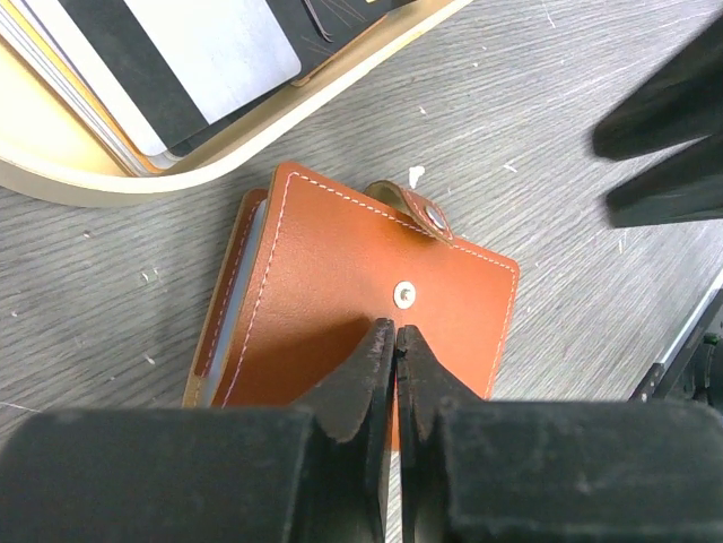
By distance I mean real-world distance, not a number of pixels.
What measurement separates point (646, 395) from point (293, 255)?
30.6 cm

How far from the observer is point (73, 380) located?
0.12 m

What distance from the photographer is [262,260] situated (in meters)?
0.13

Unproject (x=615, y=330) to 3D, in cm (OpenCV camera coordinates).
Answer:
(16.2, 3.8, 29.8)

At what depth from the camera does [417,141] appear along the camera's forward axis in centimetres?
19.5

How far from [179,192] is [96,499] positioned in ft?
0.39

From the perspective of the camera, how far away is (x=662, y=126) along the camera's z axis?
100 millimetres

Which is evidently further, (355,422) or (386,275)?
(386,275)

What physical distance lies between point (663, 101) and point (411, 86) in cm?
11.2

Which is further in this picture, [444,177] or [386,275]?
[444,177]

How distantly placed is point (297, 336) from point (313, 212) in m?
0.03

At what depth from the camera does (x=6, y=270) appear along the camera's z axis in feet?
0.38

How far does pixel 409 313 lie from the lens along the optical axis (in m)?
0.15

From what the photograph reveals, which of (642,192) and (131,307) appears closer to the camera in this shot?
(642,192)

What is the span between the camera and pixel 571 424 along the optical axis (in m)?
0.03

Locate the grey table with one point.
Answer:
(600, 215)

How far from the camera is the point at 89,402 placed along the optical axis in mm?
126

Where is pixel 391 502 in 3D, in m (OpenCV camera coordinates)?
(0.012, 0.088, 0.184)
